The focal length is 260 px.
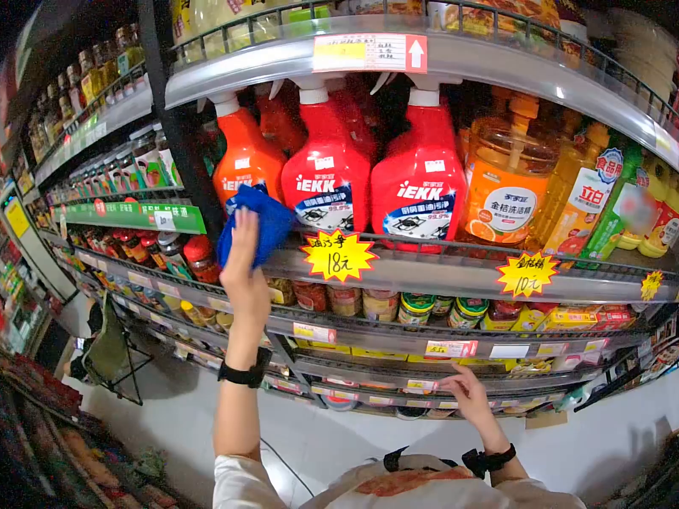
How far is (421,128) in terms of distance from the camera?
0.820 feet

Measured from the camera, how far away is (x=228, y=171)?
32.0cm

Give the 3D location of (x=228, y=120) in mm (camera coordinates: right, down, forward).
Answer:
(-147, -174, 286)

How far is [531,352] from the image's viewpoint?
0.439m

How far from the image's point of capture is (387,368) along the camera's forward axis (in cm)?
68.3

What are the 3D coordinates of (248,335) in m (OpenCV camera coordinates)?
(-0.120, 0.106, 0.318)

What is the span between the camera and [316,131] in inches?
10.88

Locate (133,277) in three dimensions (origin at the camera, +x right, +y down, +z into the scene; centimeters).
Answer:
(-63.5, 7.2, 61.5)

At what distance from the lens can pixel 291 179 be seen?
32.1 centimetres

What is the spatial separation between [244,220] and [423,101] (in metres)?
0.265

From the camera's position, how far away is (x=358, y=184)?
1.015 ft

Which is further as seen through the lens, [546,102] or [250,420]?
[250,420]

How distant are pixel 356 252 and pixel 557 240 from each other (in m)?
0.291

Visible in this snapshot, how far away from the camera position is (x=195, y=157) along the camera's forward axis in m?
0.314

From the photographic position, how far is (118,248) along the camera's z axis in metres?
0.605

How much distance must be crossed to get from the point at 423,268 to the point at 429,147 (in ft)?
0.556

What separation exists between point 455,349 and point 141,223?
2.233 feet

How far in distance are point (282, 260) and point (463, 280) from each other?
26.9cm

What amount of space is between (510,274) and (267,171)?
363mm
